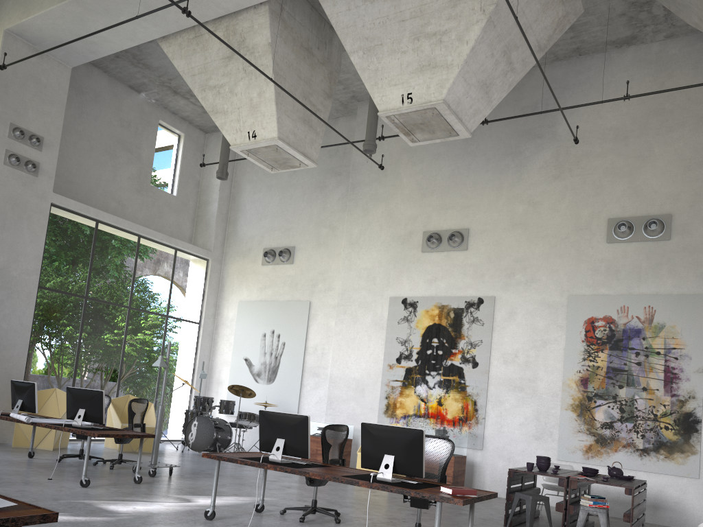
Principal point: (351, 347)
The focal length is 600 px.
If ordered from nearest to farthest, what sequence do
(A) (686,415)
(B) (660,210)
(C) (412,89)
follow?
(C) (412,89) < (A) (686,415) < (B) (660,210)

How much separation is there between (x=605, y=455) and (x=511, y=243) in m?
4.37

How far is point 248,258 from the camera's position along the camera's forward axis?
16096 millimetres

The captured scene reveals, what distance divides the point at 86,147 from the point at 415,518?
11.3 m

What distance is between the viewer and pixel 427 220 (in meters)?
12.9

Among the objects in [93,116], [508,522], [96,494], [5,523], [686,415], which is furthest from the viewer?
[93,116]

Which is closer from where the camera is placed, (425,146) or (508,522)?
(508,522)

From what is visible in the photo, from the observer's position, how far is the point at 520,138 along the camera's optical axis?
1208 cm

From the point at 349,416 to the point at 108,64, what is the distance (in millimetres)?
9712

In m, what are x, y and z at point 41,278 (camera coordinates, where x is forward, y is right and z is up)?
(29.06, -14.94, 3.33)

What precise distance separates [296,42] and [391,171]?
3.75 metres

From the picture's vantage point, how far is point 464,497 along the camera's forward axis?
213 inches

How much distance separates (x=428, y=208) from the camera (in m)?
12.9

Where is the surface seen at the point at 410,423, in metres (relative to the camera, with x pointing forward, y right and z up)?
(12.47, 1.21, -1.58)

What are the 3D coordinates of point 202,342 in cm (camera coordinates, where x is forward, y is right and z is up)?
(1603, -397, 12)

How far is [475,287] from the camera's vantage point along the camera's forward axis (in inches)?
478

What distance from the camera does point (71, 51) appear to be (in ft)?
39.2

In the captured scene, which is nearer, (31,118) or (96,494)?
(96,494)

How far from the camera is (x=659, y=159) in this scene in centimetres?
1067

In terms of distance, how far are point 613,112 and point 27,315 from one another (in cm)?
1193

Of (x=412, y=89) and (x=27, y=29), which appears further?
(x=27, y=29)

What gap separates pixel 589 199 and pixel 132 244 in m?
29.1

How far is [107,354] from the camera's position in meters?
30.5
